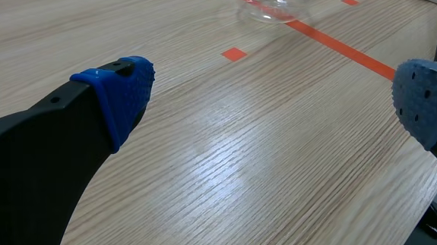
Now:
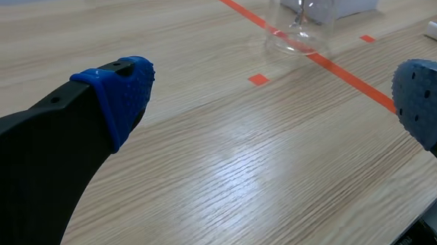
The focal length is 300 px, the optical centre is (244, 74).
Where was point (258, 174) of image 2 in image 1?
[242, 168]
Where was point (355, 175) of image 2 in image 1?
[357, 156]
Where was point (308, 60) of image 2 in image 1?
[288, 28]
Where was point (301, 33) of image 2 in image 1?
[277, 0]
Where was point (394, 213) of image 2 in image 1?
[406, 197]
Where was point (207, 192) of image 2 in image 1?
[182, 197]
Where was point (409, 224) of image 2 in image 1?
[425, 209]
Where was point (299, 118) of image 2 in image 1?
[285, 95]
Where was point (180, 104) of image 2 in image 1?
hidden
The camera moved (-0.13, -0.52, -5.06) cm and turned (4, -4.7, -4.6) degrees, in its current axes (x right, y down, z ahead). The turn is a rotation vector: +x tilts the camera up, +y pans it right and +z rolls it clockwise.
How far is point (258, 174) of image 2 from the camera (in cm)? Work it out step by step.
In image 1: (242, 168)
Lens distortion: small
Corrected for the turn = (242, 168) rotated by (-4, 4.7, 4.6) degrees = (258, 192)
Parallax in y = 192 - 174 = 18 px
Pixels from centre = 192 - 74 = 118 px
Depth = (focal length · move down - pixels from centre · move ahead) / parallax = (300 · (-0.52) - 118 · (-5.06)) / 18 = (-156 - (-597.08)) / 18 = 441.08 / 18 = 24.5 cm
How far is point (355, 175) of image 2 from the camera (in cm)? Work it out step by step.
In image 1: (357, 156)
Lens distortion: small
Corrected for the turn = (357, 156) rotated by (-4, 4.7, 4.6) degrees = (381, 193)
Parallax in x = 381 - 355 = 26 px
Pixels from centre = 381 - 244 = 137 px
Depth = (focal length · move right - pixels from centre · move ahead) / parallax = (300 · (-0.13) - 137 · (-5.06)) / 26 = (-39 - (-693.22)) / 26 = 654.22 / 26 = 25.2 cm
